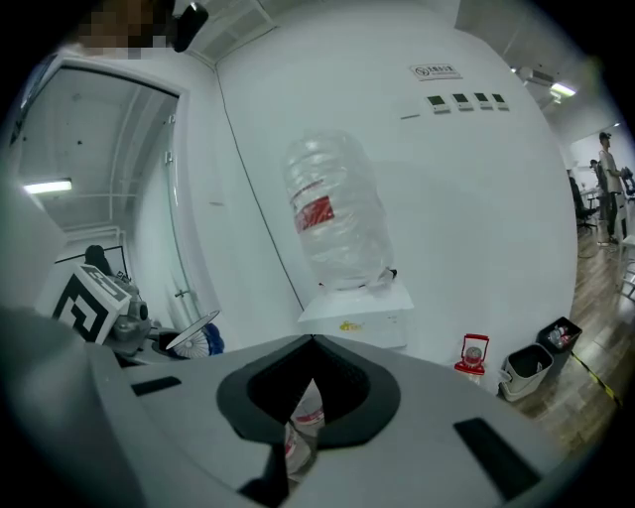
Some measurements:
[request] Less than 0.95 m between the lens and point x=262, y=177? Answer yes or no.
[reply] yes
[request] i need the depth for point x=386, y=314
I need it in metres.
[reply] The camera depth at point x=386, y=314 is 0.297 m.
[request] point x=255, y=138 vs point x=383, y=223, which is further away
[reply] Between point x=255, y=138 and point x=383, y=223, the one lying at greater depth is point x=255, y=138.
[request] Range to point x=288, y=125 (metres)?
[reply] The camera is separated from point x=288, y=125 by 0.566 m.
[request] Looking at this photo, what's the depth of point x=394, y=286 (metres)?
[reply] Along the camera's viewing axis, point x=394, y=286 is 0.389 m out.
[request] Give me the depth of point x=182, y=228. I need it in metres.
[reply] Point x=182, y=228 lies at roughly 0.550 m from the camera.
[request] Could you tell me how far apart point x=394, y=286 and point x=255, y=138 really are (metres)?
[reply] The segment joining point x=394, y=286 and point x=255, y=138 has a length of 0.905 m.
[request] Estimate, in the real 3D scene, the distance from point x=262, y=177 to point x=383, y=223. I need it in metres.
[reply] The distance of point x=262, y=177 from point x=383, y=223 is about 0.594 m.
